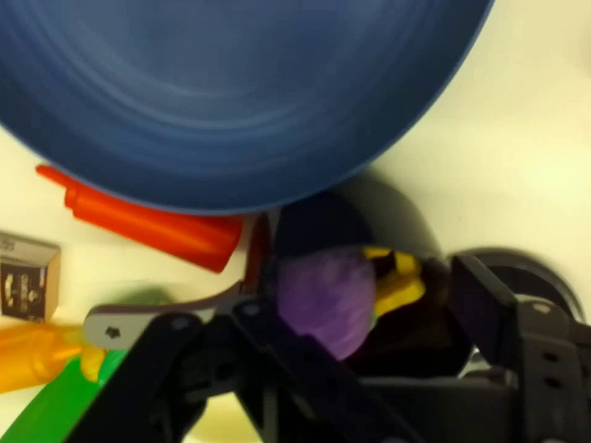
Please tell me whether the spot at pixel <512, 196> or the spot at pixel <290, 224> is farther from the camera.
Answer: the spot at pixel <512, 196>
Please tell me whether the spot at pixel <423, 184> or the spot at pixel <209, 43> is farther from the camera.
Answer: the spot at pixel <423, 184>
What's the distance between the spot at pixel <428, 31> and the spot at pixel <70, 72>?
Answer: 7.0 in
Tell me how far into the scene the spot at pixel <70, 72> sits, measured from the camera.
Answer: 9.0 in
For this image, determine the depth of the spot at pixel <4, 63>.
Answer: 8.3 in
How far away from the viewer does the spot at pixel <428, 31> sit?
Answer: 8.4 in
